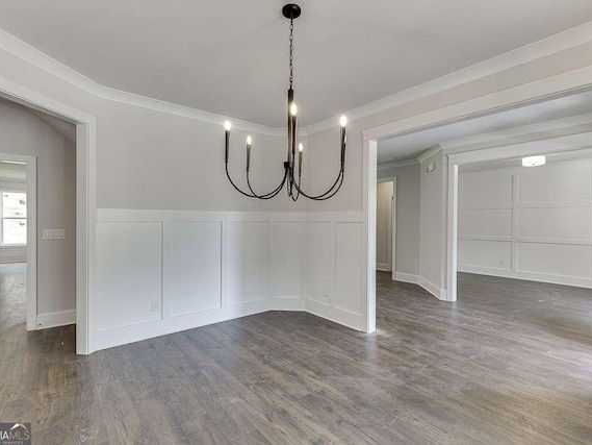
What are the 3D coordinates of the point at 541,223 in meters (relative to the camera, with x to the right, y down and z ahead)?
(5.30, 0.02, 6.54)

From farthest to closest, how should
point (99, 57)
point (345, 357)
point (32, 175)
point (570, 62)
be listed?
point (32, 175) > point (345, 357) > point (99, 57) > point (570, 62)

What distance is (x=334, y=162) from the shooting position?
3.96 m

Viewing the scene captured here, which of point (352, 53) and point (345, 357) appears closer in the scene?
point (352, 53)

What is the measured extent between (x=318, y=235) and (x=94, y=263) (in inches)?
102

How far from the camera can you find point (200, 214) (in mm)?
3743

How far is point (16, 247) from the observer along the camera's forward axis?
29.5 feet

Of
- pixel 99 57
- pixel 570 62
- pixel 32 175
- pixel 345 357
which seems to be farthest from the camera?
pixel 32 175

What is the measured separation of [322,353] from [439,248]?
3.26m

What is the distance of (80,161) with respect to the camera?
9.76ft

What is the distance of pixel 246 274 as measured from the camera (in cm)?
417

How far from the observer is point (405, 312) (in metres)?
4.41

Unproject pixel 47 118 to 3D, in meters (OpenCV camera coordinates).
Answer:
(-2.90, -1.21, 3.57)

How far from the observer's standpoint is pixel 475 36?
2149 millimetres

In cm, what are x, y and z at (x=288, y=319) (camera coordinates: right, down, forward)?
(-10, 128, 402)

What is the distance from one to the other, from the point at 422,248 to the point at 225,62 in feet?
16.4

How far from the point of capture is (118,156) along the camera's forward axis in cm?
317

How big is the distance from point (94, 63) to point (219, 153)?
5.15ft

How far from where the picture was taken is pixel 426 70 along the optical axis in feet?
8.69

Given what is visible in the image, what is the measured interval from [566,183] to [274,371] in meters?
7.04

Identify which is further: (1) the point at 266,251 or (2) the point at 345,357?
(1) the point at 266,251

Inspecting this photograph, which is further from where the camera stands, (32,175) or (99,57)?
(32,175)

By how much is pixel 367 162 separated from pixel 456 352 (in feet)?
7.25
